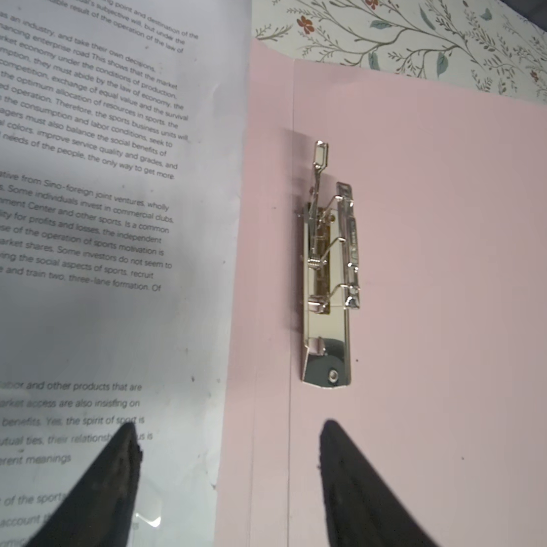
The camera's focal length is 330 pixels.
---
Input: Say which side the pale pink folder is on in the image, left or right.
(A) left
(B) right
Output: B
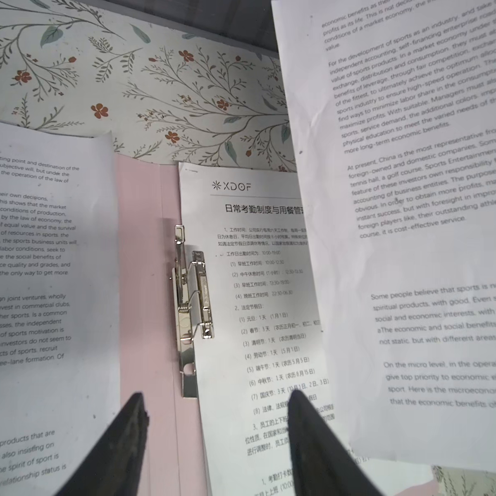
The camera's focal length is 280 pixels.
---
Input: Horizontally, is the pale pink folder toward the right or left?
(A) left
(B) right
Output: A
